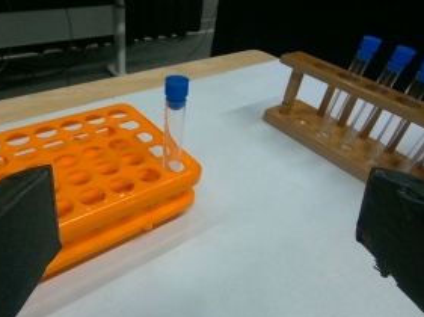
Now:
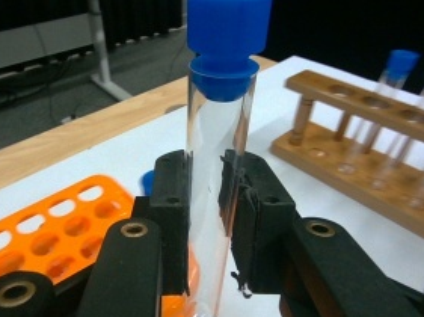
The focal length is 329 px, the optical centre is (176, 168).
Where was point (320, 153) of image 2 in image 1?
[303, 121]
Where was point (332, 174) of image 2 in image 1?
[311, 137]
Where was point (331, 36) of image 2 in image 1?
[336, 50]
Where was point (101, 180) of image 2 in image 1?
[126, 107]
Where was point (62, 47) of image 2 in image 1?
[85, 34]
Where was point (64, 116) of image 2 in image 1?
hidden
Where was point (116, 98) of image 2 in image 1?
hidden
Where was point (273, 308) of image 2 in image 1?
[247, 215]
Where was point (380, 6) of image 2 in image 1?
[384, 27]
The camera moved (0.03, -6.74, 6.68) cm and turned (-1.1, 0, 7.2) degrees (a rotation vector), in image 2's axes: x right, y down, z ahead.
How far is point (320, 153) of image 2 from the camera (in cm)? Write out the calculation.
In image 1: (303, 121)
Lens distortion: small
Corrected for the turn = (303, 121) rotated by (1.1, 0, -7.2) degrees = (296, 99)
Shift in y = 99 - 153 = -54 px
Pixels from centre = 99 - 168 = -69 px
Depth = (focal length * move down - pixels from centre * move ahead) / shift = (329 * (-6.74) - (-69) * 6.68) / (-54) = (-2217.46 - (-460.92)) / (-54) = -1756.54 / (-54) = 32.5 cm
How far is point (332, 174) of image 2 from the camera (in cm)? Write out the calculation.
In image 1: (311, 137)
Lens distortion: small
Corrected for the turn = (311, 137) rotated by (1.1, 0, -7.2) degrees = (306, 114)
Shift in y = 114 - 174 = -60 px
Pixels from centre = 114 - 168 = -54 px
Depth = (focal length * move down - pixels from centre * move ahead) / shift = (329 * (-6.74) - (-54) * 6.68) / (-60) = (-2217.46 - (-360.72)) / (-60) = -1856.74 / (-60) = 30.9 cm
